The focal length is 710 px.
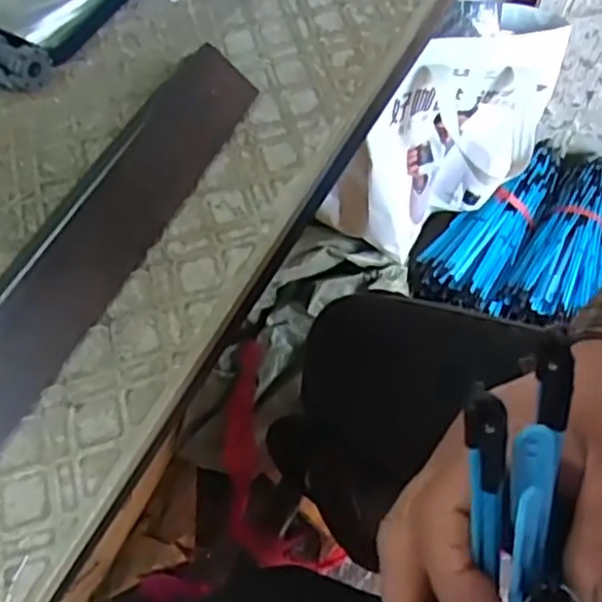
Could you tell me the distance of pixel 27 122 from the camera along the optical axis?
1.150 ft

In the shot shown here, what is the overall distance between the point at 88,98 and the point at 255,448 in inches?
27.66

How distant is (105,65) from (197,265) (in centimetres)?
13.0

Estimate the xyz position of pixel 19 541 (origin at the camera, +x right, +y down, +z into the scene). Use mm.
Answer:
(-99, 84, 268)

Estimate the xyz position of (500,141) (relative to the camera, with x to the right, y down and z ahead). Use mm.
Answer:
(249, -199, 851)

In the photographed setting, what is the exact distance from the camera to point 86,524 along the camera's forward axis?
270mm

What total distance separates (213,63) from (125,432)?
17.4cm

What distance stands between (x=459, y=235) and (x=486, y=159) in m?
0.12

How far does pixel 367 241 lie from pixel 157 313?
61.6cm

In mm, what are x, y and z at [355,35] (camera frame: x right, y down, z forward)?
(29, -143, 366)

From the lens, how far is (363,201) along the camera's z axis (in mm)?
843

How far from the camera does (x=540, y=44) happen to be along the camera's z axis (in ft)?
2.35

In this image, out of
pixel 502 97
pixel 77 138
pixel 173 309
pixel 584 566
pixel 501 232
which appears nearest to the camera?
pixel 584 566

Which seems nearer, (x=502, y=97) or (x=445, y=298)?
(x=502, y=97)

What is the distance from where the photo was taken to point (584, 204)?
3.181 feet

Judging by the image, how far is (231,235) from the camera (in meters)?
0.32

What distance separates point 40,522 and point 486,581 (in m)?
0.16

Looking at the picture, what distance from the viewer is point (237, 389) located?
97.8cm

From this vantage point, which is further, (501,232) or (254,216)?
(501,232)

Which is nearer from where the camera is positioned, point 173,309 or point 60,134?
point 173,309

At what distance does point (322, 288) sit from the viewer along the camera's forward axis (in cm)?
96.2

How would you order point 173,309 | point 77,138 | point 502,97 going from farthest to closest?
1. point 502,97
2. point 77,138
3. point 173,309

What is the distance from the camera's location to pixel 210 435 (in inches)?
38.89
